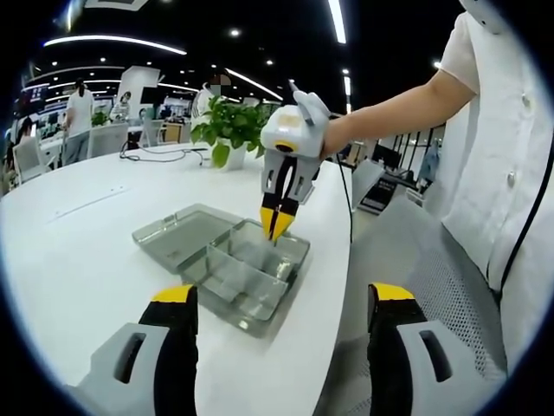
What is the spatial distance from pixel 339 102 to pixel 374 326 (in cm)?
576.3

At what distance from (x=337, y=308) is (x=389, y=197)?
2959mm

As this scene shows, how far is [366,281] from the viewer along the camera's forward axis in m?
0.26

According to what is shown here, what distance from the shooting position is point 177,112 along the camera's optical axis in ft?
13.47

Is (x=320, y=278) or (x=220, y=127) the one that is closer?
(x=320, y=278)

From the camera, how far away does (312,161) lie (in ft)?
0.80

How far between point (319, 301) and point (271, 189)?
176 millimetres

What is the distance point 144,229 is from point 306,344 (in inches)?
11.15

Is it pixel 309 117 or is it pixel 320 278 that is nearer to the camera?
pixel 309 117

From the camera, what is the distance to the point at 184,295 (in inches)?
3.33

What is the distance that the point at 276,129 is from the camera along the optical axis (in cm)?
19.1

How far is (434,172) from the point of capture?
1.93 meters

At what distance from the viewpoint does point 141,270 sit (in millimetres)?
191

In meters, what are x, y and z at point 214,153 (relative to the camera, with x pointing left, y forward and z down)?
(0.253, 0.636, -0.201)

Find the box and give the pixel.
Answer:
(235, 259)

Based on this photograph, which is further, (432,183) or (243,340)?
(432,183)

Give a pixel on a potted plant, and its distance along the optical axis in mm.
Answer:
(229,131), 625 mm

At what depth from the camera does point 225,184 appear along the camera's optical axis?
56.9 centimetres

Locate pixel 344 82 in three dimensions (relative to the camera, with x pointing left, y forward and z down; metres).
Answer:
(-1.592, 3.594, -3.110)
